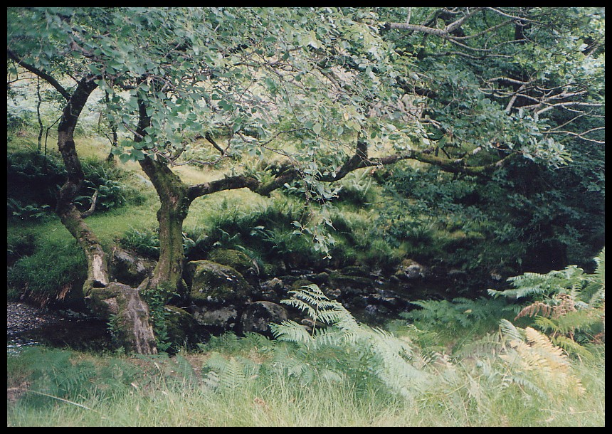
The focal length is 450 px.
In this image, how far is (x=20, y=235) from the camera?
6859 mm

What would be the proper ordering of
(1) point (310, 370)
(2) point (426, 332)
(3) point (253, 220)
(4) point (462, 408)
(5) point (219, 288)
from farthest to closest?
(3) point (253, 220), (5) point (219, 288), (2) point (426, 332), (1) point (310, 370), (4) point (462, 408)

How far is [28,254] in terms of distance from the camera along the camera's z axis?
6738 millimetres

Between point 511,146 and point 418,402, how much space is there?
3.76 metres

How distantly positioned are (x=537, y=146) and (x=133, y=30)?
4.69m

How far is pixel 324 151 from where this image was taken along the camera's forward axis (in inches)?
229

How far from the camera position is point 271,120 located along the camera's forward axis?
15.7 ft

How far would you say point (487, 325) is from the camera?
6270mm

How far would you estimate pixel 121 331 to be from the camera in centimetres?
561

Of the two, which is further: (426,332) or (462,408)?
(426,332)

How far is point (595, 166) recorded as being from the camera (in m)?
6.42

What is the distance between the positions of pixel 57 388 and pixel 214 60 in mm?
2671

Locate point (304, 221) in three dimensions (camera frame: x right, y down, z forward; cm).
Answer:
(-2, 9, 828)

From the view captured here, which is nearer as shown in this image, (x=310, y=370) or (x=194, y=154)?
(x=310, y=370)

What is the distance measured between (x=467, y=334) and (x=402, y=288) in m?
1.75

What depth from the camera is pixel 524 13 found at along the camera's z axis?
5785mm

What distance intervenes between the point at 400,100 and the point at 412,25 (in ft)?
3.21

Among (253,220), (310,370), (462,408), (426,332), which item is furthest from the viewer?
(253,220)

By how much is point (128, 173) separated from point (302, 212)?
3.23 metres

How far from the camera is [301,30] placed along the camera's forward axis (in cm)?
348

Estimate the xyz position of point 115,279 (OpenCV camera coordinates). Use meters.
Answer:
(-2.81, 0.93, 6.59)

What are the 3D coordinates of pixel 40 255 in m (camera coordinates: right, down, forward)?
(-4.01, 0.57, 6.72)

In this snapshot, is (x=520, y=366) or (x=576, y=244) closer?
(x=520, y=366)
